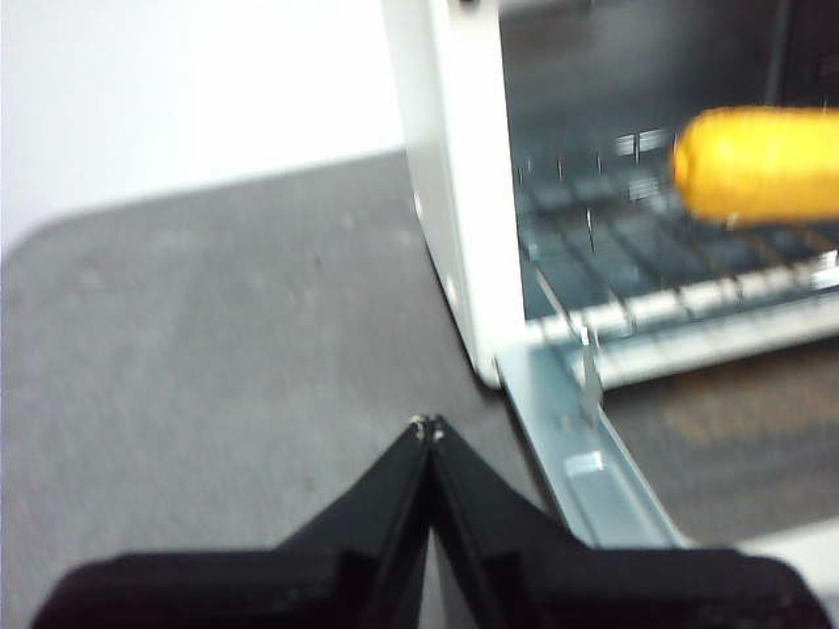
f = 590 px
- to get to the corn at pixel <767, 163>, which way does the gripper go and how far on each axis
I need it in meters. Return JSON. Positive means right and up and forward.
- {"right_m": 0.142, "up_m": 0.043, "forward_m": 0.154}
